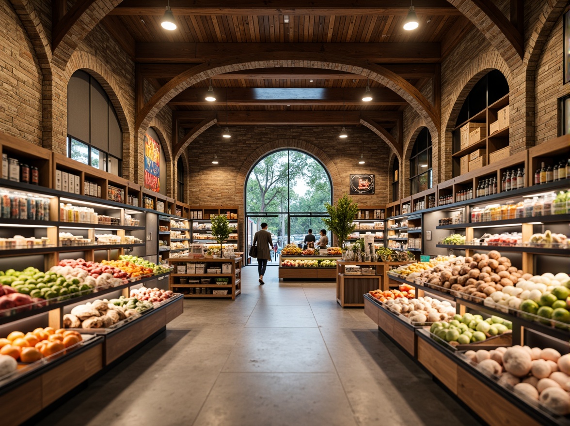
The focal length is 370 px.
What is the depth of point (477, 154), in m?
7.629
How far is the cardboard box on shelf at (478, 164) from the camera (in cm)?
762.1
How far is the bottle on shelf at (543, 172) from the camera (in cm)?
483.6
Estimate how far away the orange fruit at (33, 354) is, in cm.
278.3
